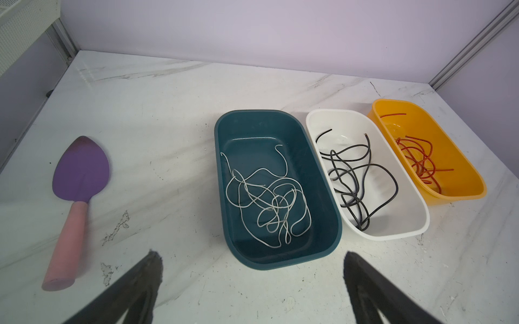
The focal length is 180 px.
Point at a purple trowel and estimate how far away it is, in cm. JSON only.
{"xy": [82, 173], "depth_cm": 28.2}
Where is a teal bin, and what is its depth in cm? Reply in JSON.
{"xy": [249, 132], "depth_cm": 37.0}
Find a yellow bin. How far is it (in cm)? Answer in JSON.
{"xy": [462, 184], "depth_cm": 37.8}
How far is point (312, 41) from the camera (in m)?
0.530
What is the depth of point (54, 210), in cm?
25.7
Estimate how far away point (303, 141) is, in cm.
33.2
